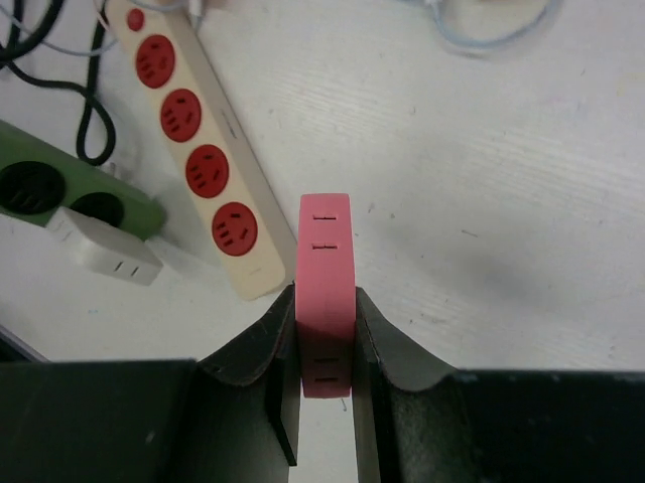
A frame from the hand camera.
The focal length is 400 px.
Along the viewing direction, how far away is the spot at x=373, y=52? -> 24.6 cm, roughly.
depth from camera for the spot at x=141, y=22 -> The depth is 27.7 cm.
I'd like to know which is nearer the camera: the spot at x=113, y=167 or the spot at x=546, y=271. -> The closer one is the spot at x=546, y=271.
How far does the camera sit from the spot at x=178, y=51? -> Somewhere near 26.9 cm.
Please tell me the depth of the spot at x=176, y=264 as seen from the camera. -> 32.9 cm.
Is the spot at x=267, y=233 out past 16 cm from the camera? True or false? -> True
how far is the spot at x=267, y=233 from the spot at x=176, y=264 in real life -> Approximately 11.6 cm.
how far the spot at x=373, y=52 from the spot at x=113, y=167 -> Around 23.9 cm.
